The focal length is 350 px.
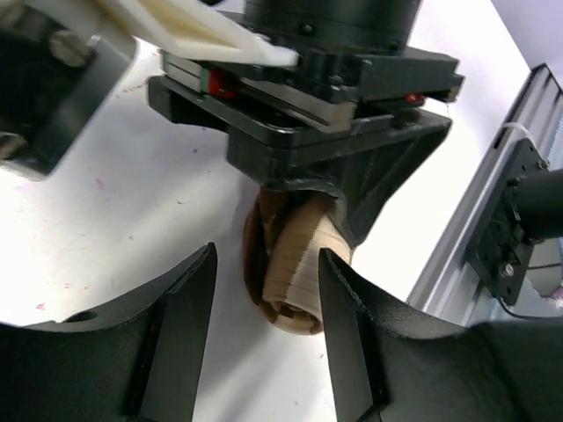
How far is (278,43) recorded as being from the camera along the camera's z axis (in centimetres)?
8.6

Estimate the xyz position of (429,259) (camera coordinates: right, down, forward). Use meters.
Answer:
(0.119, 0.037, 0.272)

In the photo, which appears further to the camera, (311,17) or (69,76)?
(311,17)

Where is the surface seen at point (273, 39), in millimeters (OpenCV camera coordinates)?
(-2, -45, 89)

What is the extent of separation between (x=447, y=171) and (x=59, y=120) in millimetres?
313

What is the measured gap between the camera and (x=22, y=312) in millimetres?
136

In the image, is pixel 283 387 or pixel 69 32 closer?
pixel 69 32

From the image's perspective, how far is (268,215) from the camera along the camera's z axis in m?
0.18

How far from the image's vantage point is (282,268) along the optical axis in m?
0.16

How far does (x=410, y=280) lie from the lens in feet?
0.84

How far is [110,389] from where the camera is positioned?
0.203ft

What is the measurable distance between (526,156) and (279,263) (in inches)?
13.95

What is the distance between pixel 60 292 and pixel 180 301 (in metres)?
0.08

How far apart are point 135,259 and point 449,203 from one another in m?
0.26

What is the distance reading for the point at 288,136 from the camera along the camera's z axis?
82 millimetres

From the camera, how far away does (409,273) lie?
0.26m

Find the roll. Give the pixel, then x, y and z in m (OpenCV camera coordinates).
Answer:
(296, 272), at (0.007, 0.027, 0.159)

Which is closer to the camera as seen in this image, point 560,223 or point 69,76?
point 69,76
